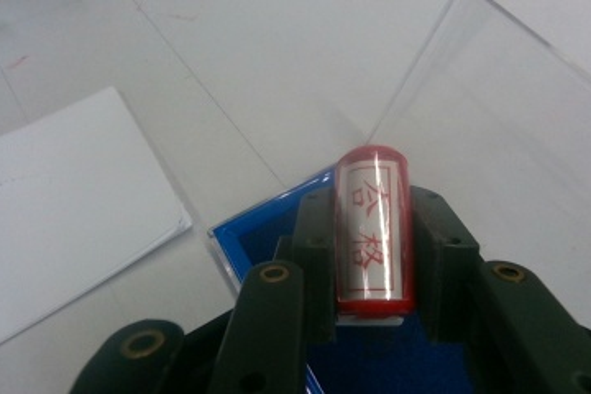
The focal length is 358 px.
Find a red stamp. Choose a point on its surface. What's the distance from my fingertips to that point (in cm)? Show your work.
Where the fingertips would meet: pixel (365, 217), depth ≈ 11.2 cm
Red stamp: pixel (371, 235), depth ≈ 8.8 cm
Forward = object depth - fingertip depth = 8.8 - 11.2 = -2.4 cm
Right of the fingertips ≈ 0.0 cm
Down from the fingertips ≈ 0.3 cm
Straight-line distance = √(forward² + right² + down²) = √((-2.4)² + 0.0² + 0.3²) = 2.4 cm
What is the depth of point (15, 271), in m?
0.157
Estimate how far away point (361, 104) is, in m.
0.215
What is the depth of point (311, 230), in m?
0.082
